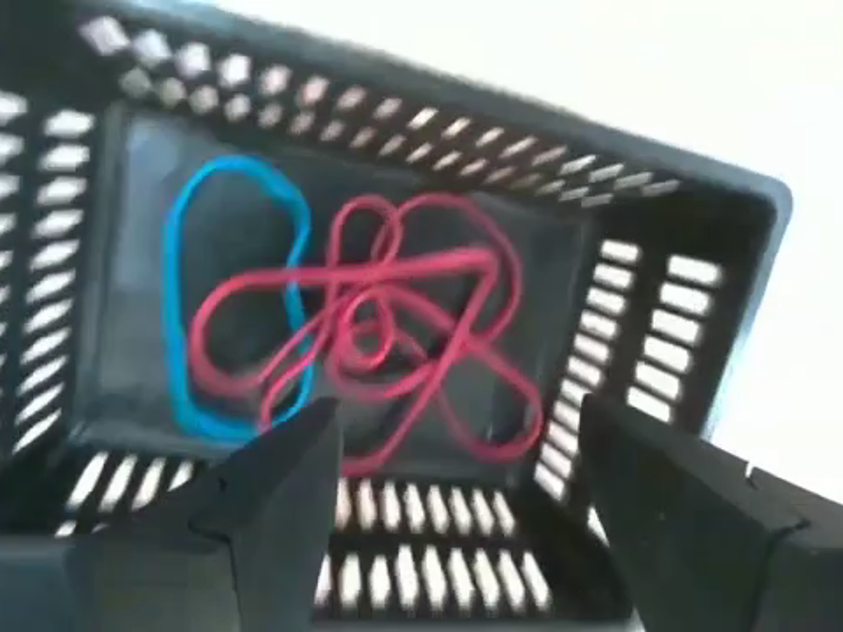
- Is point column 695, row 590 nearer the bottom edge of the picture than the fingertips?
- yes
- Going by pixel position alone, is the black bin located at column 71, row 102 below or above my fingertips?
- above
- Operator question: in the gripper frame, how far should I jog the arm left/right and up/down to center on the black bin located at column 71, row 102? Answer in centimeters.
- left 8.0 centimeters / up 5.8 centimeters
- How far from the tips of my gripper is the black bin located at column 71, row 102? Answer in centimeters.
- approximately 10.2 centimeters
